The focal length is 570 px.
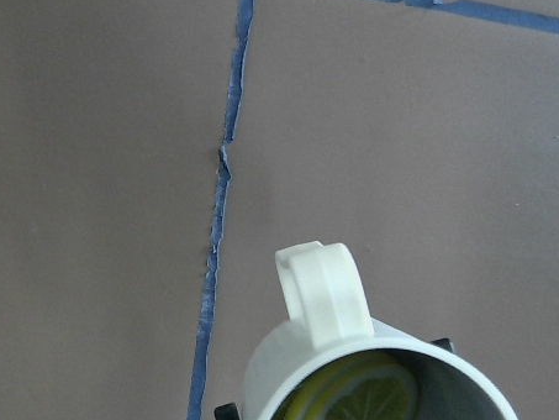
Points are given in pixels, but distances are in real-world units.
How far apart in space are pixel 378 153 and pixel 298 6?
107 mm

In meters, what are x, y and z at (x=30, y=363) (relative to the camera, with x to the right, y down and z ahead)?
(-0.160, 0.099, 0.356)

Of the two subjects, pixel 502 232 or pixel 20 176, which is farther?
pixel 502 232

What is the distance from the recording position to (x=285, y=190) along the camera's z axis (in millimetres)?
380

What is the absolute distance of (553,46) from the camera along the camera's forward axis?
1.348 feet

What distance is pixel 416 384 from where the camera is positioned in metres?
0.204

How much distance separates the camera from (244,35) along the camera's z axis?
0.358 meters

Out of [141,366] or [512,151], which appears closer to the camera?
[141,366]

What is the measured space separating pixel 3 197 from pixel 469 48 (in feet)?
1.026

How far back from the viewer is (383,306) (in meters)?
0.412

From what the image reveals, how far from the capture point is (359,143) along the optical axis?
0.387m

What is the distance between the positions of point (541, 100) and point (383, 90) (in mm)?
118

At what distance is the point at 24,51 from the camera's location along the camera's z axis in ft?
1.075

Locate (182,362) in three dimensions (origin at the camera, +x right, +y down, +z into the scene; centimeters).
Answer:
(-6.6, 10.3, 38.1)

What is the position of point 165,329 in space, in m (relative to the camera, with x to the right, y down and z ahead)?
(-0.075, 0.079, 0.374)

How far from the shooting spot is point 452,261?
41.9 cm

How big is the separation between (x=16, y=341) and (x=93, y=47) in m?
0.188

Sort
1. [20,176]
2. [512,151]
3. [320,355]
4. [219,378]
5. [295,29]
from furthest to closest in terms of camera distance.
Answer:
[512,151] > [219,378] > [295,29] > [20,176] > [320,355]

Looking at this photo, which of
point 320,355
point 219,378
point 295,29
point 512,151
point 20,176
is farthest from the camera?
point 512,151

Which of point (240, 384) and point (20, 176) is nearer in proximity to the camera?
point (20, 176)

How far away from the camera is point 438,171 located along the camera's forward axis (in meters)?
0.405

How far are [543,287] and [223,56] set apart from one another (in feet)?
0.956

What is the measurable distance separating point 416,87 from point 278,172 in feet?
0.354
